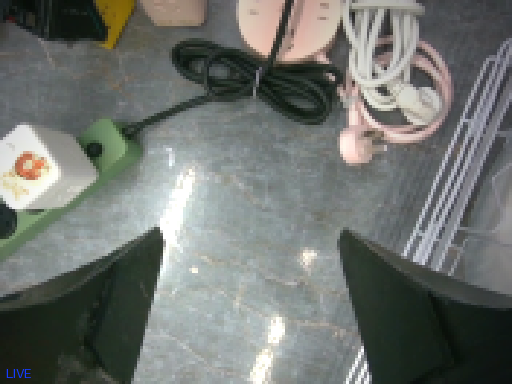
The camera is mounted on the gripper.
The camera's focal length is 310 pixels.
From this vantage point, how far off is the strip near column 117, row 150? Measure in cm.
About 30.9cm from the camera.

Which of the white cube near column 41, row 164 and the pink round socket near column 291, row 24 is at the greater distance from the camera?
the pink round socket

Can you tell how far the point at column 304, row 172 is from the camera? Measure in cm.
Approximately 31.9cm.

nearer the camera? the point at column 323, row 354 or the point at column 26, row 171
the point at column 26, row 171

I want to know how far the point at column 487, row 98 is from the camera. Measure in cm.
Close to 29.0cm.

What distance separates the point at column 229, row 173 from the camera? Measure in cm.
The camera is 32.7cm from the point at column 229, row 173.

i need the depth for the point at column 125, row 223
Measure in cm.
Close to 33.7cm.

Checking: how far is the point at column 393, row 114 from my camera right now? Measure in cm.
The depth is 31.1cm.

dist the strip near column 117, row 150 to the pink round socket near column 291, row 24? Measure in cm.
I get 20.7cm.

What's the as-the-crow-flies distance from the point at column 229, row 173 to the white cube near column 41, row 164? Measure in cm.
That's roughly 16.5cm.

